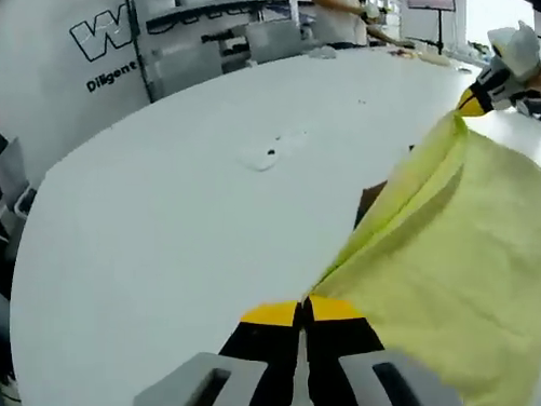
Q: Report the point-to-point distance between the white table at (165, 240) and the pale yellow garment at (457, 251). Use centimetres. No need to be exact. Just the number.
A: 25
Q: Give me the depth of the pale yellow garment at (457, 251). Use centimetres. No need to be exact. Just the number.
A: 13
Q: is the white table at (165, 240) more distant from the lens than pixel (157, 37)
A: no
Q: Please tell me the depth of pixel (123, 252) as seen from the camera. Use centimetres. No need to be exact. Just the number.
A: 19
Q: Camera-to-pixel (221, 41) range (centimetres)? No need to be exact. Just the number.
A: 196
